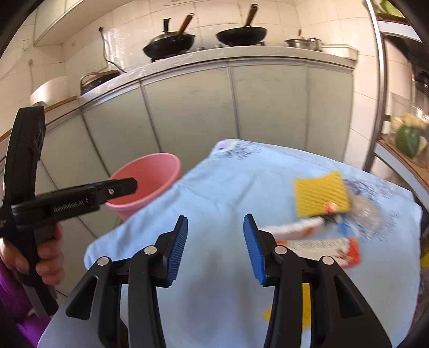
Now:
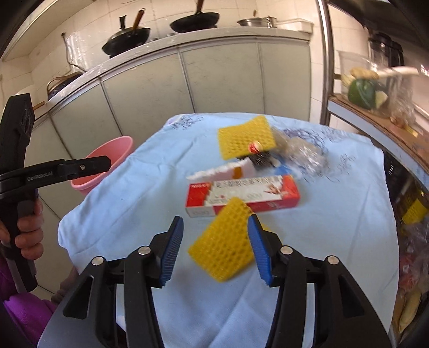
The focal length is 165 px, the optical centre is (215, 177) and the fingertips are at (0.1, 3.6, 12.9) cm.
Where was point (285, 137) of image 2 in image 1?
[351, 195]
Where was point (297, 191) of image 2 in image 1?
[359, 255]
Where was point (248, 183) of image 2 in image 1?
[321, 247]
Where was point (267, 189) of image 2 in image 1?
[336, 254]
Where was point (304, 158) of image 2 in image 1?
[365, 219]
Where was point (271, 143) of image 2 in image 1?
[344, 205]
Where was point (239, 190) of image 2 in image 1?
[313, 253]
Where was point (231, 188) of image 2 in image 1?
[306, 250]
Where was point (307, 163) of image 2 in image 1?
[367, 224]
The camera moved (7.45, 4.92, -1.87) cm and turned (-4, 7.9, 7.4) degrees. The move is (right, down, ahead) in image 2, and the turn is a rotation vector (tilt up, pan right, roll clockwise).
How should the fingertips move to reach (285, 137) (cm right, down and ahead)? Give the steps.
In image 1: (351, 195)
Lens distortion: too large to triangulate
Estimated depth ≈ 23.1 cm
Right of the camera ≈ 10.8 cm
Down from the camera ≈ -6.0 cm
From the fingertips = (right, down, depth) - fingertips = (10.8, -6.0, 23.1) - (0.1, 3.6, 12.9) = (10.7, -9.6, 10.2) cm
Between the fingers? no
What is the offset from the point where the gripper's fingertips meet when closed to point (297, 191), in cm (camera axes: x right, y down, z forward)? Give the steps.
In image 1: (359, 255)
Lens distortion: too large to triangulate
Estimated depth ≈ 17.7 cm
Right of the camera ≈ 9.7 cm
Down from the camera ≈ 1.7 cm
From the fingertips = (right, down, depth) - fingertips = (9.7, 1.7, 17.7) - (0.1, 3.6, 12.9) = (9.6, -1.9, 4.8) cm
Between the fingers? no
